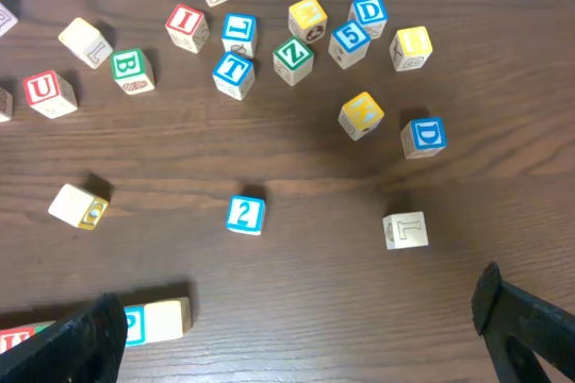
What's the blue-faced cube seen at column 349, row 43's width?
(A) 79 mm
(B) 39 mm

(B)

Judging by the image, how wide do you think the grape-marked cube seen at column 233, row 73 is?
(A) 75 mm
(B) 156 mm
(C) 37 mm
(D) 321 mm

(C)

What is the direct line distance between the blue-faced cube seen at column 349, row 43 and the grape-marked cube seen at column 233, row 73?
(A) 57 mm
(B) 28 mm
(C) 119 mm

(C)

